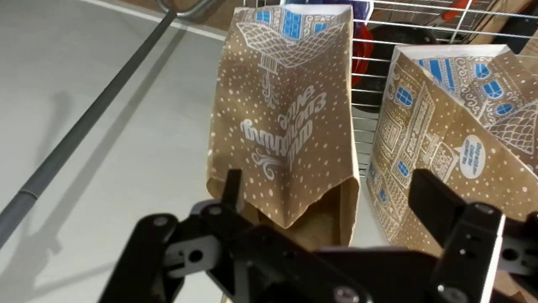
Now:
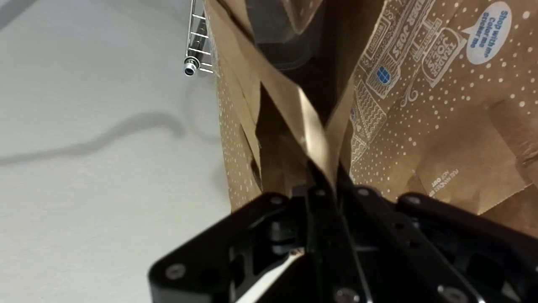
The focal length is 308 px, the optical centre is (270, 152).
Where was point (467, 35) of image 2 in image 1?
[458, 153]
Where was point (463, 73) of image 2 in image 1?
[460, 182]
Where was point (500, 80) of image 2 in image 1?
[486, 195]
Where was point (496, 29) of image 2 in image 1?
[476, 155]
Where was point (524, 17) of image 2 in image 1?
[492, 151]
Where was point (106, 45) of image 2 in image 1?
[178, 151]
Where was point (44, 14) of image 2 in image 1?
[133, 135]
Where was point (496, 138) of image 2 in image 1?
hidden
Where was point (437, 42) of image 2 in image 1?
[438, 152]
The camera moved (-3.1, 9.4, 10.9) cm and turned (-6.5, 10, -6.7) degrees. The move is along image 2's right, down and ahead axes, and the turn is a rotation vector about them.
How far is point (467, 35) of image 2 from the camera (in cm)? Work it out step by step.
In image 1: (458, 153)
Lens distortion: small
Corrected for the turn = (458, 153) rotated by (6.5, -10, 6.7) degrees = (392, 137)
Disparity in y = 137 - 35 = 102 px
Pixels from centre = 137 - 152 = -15 px
Depth = (focal length * move down - pixels from centre * move ahead) / disparity = (308 * 9.4 - (-15) * 10.9) / 102 = (2895.2 - (-163.5)) / 102 = 3058.7 / 102 = 30.0 cm
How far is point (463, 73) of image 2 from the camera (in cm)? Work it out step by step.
In image 1: (460, 182)
Lens distortion: small
Corrected for the turn = (460, 182) rotated by (6.5, -10, 6.7) degrees = (389, 163)
Disparity in y = 163 - 73 = 90 px
Pixels from centre = 163 - 152 = 11 px
Depth = (focal length * move down - pixels from centre * move ahead) / disparity = (308 * 9.4 - 11 * 10.9) / 90 = (2895.2 - 119.9) / 90 = 2775.3 / 90 = 30.8 cm
